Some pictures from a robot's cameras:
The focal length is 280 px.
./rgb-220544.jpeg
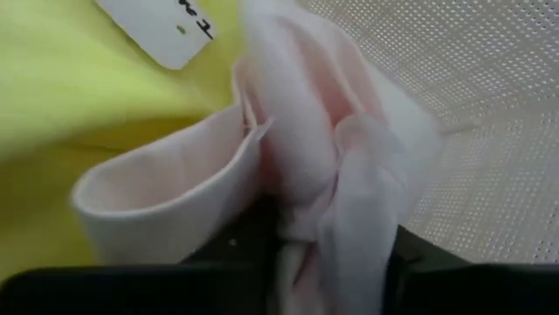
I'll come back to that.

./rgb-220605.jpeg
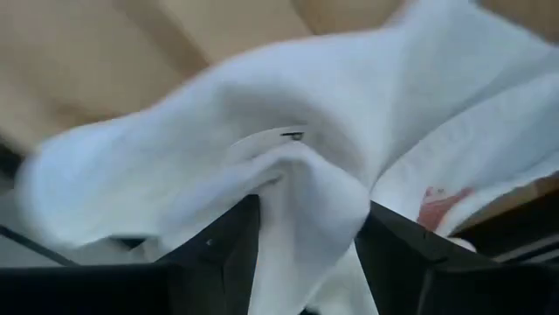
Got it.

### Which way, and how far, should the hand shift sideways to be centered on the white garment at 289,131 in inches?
It comes to 0.4 inches to the left.

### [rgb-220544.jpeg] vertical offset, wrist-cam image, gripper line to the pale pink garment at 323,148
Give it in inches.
Offset is 1.1 inches up.

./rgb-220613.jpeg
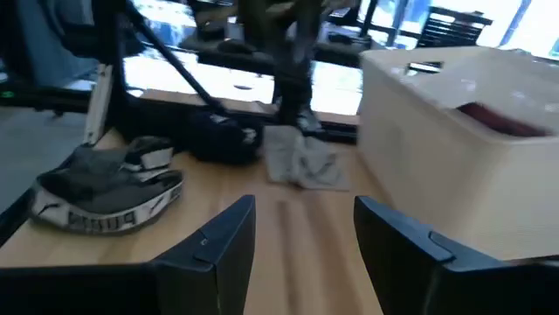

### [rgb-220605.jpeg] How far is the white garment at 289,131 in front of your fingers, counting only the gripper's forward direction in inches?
Roughly 0.3 inches ahead of the tips.

